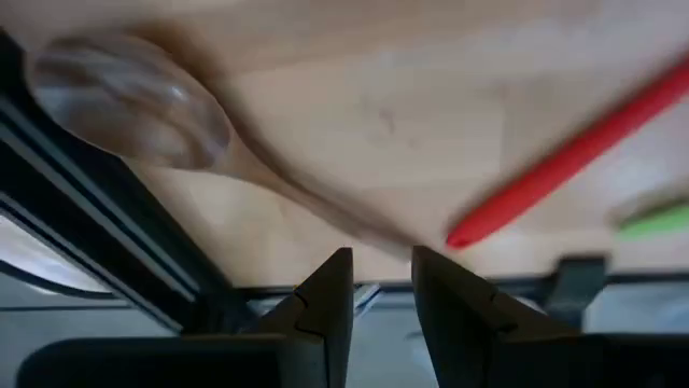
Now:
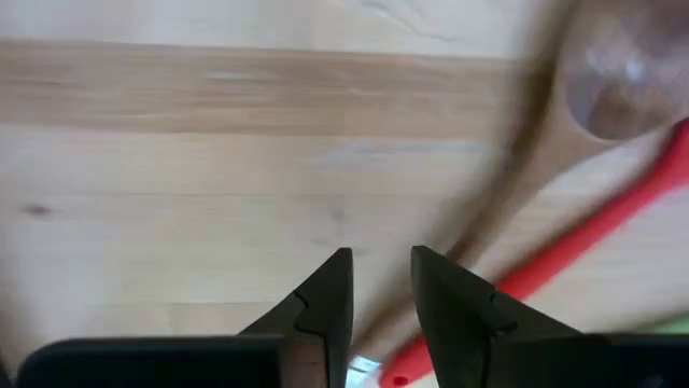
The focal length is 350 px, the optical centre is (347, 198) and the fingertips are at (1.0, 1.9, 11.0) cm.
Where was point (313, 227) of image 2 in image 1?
[364, 127]
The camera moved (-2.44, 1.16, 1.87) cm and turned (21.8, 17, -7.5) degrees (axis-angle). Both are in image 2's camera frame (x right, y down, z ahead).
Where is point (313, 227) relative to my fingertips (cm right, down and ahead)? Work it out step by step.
Match in image 1: (364, 127)
Lens distortion: small
Corrected for the turn = (364, 127) rotated by (-21.8, -17, 7.5) degrees = (258, 258)
Disparity in x = 258 - 313 = -55 px
Pixels from centre = 258 - 347 = -89 px
Depth = (focal length * move right - pixels from centre * move ahead) / disparity = (350 * (-2.44) - (-89) * 1.87) / (-55) = (-854 - (-166.43)) / (-55) = -687.57 / (-55) = 12.5 cm
Right of the camera = (x - centre x) * depth / focal length = (313 - 347) * 12.5 / 350 = -1.2 cm
Down from the camera = (y - centre y) * depth / focal length = (227 - 198) * 12.5 / 350 = 1.0 cm
From the fingertips = (right, down, depth) - fingertips = (-1.2, 1.0, 12.5) - (1.0, 1.9, 11.0) = (-2.2, -0.9, 1.5) cm
Between the fingers? no
